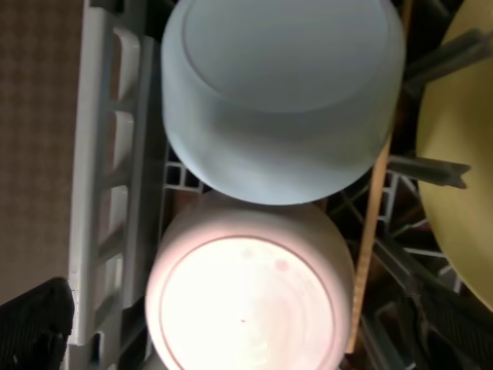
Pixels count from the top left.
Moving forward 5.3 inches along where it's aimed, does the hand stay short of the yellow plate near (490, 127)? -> No.
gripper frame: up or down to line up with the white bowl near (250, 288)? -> Down.
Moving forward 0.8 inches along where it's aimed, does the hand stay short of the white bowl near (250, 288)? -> Yes.
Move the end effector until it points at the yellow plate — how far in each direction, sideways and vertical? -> Right by 5.5 inches and up by 1.0 inches.
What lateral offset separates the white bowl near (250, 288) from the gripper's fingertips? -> Right by 0.3 inches.
